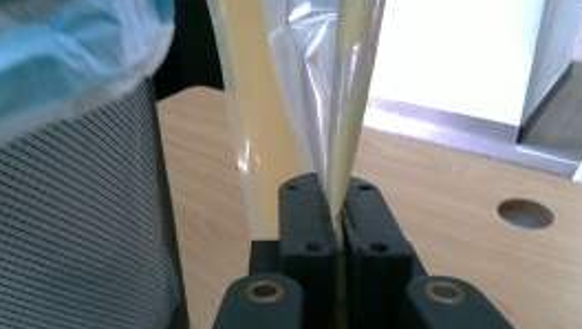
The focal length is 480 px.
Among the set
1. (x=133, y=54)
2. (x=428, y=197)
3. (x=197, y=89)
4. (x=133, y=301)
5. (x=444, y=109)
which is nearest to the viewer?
(x=133, y=54)

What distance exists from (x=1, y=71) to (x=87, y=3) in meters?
0.047

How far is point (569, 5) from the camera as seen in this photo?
72.81 inches

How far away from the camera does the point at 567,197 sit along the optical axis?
0.482m

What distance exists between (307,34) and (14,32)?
0.090 metres

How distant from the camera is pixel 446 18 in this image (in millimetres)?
1749

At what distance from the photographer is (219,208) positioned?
1.657ft

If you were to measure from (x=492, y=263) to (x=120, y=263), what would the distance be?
306 millimetres

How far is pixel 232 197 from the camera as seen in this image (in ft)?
1.708

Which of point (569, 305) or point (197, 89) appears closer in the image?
point (569, 305)

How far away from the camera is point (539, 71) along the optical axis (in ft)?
5.815

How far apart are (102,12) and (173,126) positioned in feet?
1.715

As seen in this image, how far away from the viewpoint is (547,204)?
0.474 meters

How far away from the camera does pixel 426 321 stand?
6.5cm

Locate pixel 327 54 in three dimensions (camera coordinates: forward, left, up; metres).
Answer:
(0.120, -0.009, 0.027)

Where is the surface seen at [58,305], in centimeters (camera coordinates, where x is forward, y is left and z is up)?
(23.2, 11.6, -7.0)

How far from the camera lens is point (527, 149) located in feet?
5.721

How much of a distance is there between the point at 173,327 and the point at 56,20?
0.245m

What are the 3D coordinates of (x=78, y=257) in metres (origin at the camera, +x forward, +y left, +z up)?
(0.230, 0.104, -0.045)

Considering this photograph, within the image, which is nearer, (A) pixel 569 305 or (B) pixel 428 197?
(A) pixel 569 305

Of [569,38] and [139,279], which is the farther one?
[569,38]

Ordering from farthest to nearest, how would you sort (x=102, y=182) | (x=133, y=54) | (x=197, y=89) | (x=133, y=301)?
(x=197, y=89) > (x=133, y=301) > (x=102, y=182) > (x=133, y=54)

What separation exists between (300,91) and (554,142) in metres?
1.911
